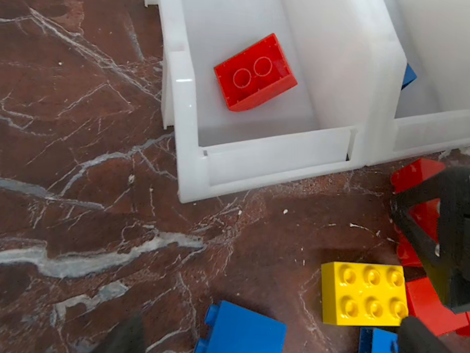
Prompt: Is the red lego more than 0.1 meters in width?
Response: No.

Prompt: How far away from the viewer does the lone blue brick sit?
Response: Around 0.184 meters.

